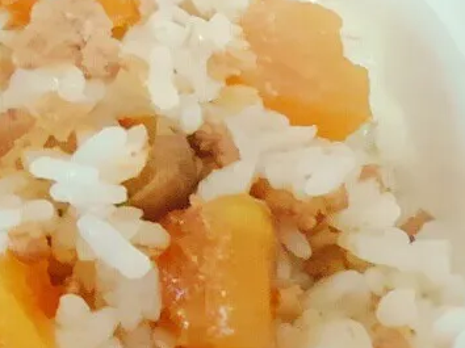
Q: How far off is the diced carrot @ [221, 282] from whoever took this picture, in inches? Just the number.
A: 7.6
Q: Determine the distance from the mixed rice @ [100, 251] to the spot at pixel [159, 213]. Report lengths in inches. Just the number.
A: 0.4
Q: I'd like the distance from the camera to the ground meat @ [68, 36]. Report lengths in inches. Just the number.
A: 7.9
